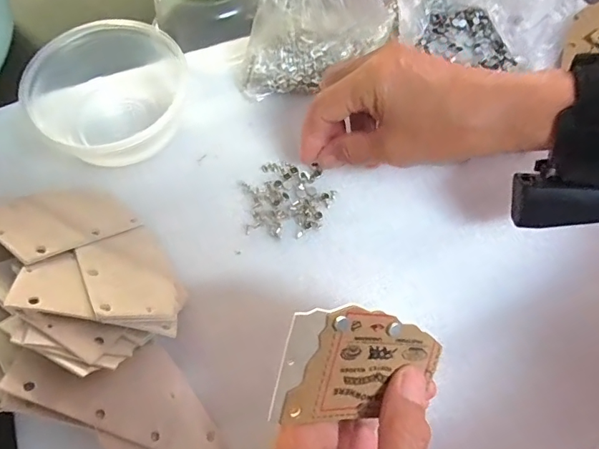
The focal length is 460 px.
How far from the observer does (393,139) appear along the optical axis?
0.27 m

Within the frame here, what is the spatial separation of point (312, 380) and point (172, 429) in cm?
9.4

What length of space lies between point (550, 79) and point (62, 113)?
1.082 ft

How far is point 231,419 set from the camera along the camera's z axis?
10.51 inches

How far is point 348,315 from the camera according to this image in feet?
0.67

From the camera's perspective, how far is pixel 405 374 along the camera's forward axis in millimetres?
224

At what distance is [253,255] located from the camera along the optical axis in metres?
0.31

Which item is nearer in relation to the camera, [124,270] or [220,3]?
[124,270]

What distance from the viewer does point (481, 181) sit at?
0.34m

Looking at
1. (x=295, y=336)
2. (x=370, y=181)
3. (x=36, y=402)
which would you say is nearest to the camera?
(x=295, y=336)

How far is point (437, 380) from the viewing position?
28.1 centimetres

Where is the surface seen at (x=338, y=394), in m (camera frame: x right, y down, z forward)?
(0.018, 0.078, 0.213)

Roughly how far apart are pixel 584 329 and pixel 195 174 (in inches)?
10.92

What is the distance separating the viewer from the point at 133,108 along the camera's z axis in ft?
1.20

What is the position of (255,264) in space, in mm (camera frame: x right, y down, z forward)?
(-29, 27, 308)

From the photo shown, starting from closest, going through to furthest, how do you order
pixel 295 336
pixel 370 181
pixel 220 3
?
pixel 295 336 < pixel 370 181 < pixel 220 3

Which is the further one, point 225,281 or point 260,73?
point 260,73

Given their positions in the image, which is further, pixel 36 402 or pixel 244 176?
pixel 244 176

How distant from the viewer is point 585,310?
294mm

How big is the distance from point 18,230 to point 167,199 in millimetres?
98

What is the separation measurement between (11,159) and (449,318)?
13.10 inches

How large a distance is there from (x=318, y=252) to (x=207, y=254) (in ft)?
0.25

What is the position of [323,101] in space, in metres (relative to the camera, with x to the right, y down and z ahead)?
(0.015, -0.076, 0.287)
